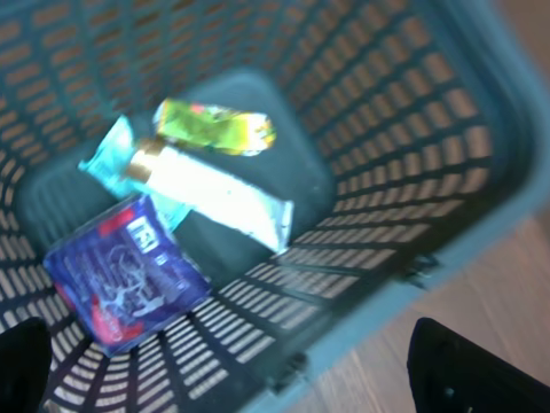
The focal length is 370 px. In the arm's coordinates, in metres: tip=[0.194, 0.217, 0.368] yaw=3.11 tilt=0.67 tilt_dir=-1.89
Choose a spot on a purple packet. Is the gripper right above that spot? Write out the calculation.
Purple packet: at (128, 281)
Spot straight below the gripper: (159, 292)
Offset right in the picture ≈ -0.029 m
Offset up in the picture ≈ 0.010 m
Picture right, in the arm's axes = (cos(yaw), sin(yaw)) = (cos(3.11), sin(3.11)) = (-1.000, 0.032)
Picture up, in the arm's axes = (-sin(yaw), cos(yaw)) = (-0.032, -1.000)
Move = offset right * picture right + offset up * picture up = -0.029 * (-1.000, 0.032) + 0.010 * (-0.032, -1.000) = (0.029, -0.011) m
Goal = tip + move = (0.194, 0.217) + (0.029, -0.011) = (0.223, 0.206) m
Distance to move = sqrt(0.029^2 + (-0.011)^2) = 0.031 m
Lined up (within 0.02 m)? 0.031 >= 0.02, so no
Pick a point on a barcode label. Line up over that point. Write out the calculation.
Barcode label: at (142, 233)
Spot straight below the gripper: (159, 292)
Offset right in the picture ≈ -0.019 m
Offset up in the picture ≈ 0.057 m
Picture right, in the arm's axes = (cos(yaw), sin(yaw)) = (cos(3.11), sin(3.11)) = (-1.000, 0.032)
Picture up, in the arm's axes = (-sin(yaw), cos(yaw)) = (-0.032, -1.000)
Move = offset right * picture right + offset up * picture up = -0.019 * (-1.000, 0.032) + 0.057 * (-0.032, -1.000) = (0.017, -0.058) m
Goal = tip + move = (0.194, 0.217) + (0.017, -0.058) = (0.211, 0.159) m
Distance to move = sqrt(0.017^2 + (-0.058)^2) = 0.060 m
Lined up already (within 0.02 m)? 0.060 >= 0.02, so no
